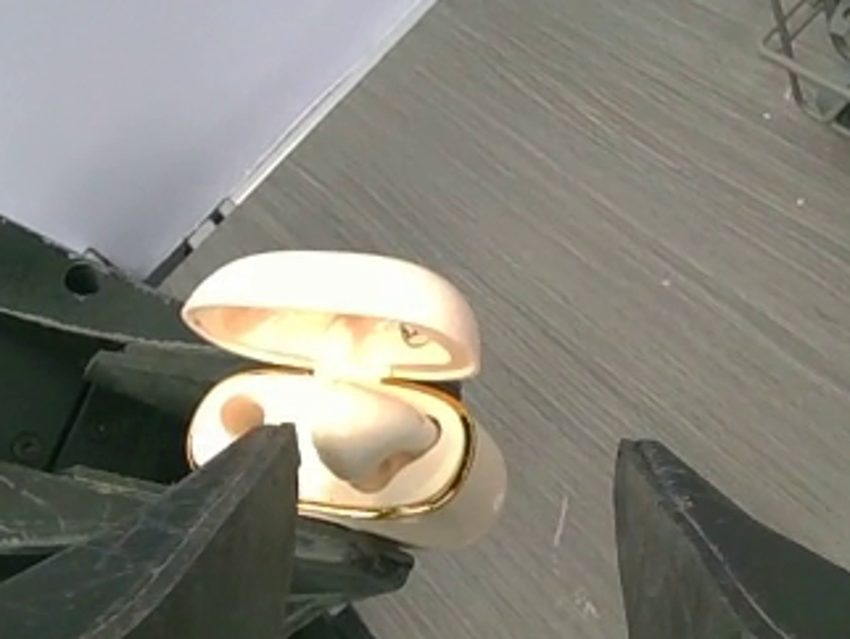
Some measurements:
Question: Which way is the cream charging case near x=336, y=323 from the gripper, left or right? Tell me briefly.
Answer: Left, I think.

Question: What's the left-right separation from the fingertips to the cream earbud near x=370, y=434? Tell me briefly.
Answer: For the cream earbud near x=370, y=434: 1.3 cm left.

